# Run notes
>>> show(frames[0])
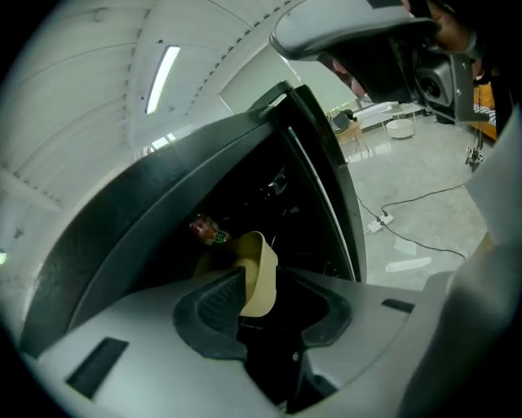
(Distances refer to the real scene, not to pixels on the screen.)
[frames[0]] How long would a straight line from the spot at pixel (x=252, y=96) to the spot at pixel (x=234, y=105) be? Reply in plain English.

The real-world distance between the spot at pixel (x=252, y=96) and the spot at pixel (x=234, y=105) is approximately 0.58 m.

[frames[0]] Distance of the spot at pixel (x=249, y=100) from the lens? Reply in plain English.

Seen from the camera, the spot at pixel (x=249, y=100) lies at a depth of 2.62 m.

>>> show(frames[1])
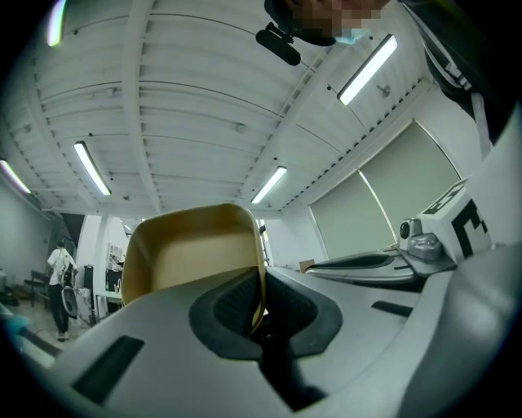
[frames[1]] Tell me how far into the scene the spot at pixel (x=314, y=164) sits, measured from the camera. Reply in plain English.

Relative to the camera, the spot at pixel (x=314, y=164) sits at a depth of 2.84 m.

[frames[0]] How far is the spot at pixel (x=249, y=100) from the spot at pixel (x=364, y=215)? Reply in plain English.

The distance from the spot at pixel (x=249, y=100) to the spot at pixel (x=364, y=215) is 3.58 m.

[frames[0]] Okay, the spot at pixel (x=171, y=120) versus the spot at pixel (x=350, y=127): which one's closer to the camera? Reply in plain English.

Comparing how far the spot at pixel (x=171, y=120) and the spot at pixel (x=350, y=127) are from the camera, the nearer is the spot at pixel (x=350, y=127).

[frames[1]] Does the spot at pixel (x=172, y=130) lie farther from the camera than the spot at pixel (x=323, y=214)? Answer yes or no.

No

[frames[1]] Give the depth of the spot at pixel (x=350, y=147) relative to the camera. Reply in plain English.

The spot at pixel (x=350, y=147) appears at a camera distance of 2.50 m.

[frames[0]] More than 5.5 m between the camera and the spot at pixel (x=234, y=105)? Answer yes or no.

No

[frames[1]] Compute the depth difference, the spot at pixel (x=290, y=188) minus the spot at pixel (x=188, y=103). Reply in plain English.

The difference in camera distance, the spot at pixel (x=290, y=188) minus the spot at pixel (x=188, y=103), is 2.42 m.

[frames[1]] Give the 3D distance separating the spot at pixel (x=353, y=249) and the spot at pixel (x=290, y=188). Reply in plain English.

Measured in 3D, the distance from the spot at pixel (x=353, y=249) to the spot at pixel (x=290, y=188) is 2.54 m.

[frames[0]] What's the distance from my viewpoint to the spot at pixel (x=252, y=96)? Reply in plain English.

In camera coordinates, the spot at pixel (x=252, y=96) has a depth of 2.53 m.

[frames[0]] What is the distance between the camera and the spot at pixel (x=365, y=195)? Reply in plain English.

The z-distance from the camera to the spot at pixel (x=365, y=195) is 1.08 m.

